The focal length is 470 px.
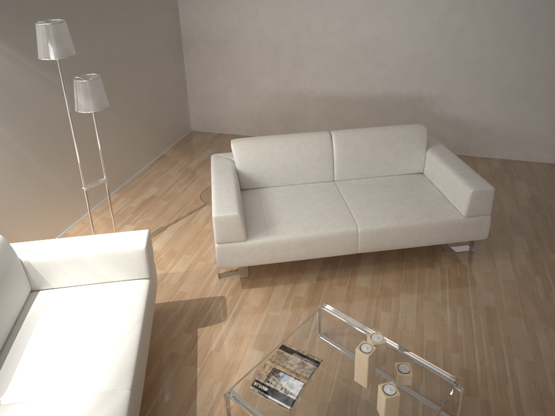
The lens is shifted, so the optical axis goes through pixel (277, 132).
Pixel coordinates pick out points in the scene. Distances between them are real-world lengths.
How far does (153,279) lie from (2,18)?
188 cm

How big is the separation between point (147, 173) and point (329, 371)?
2960 mm

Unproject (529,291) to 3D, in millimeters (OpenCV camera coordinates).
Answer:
(1552, 982, 2919)

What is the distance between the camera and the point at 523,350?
2508mm

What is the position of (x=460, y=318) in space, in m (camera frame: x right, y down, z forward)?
(1.06, 1.07, 2.73)

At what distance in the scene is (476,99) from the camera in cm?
452

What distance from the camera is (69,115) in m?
2.87

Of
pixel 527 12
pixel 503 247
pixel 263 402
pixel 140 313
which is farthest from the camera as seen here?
pixel 527 12

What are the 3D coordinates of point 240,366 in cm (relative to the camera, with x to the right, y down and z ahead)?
(-19, 122, 246)

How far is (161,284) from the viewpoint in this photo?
10.1 feet

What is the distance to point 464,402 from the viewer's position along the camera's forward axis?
2.24m

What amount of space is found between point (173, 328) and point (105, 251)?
2.08 ft

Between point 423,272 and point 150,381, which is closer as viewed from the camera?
point 150,381

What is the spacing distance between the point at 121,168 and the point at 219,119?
1431 mm

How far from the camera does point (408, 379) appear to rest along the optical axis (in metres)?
2.03

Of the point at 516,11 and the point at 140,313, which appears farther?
the point at 516,11

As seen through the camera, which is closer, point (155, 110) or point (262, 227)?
point (262, 227)

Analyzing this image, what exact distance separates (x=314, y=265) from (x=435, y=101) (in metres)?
2.27

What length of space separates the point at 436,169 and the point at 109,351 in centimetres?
237

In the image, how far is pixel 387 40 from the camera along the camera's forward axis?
4.56 metres

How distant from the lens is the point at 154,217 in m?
3.84

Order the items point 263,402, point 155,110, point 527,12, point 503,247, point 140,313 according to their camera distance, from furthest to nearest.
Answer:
point 155,110 > point 527,12 > point 503,247 > point 140,313 > point 263,402

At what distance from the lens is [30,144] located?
3275 mm
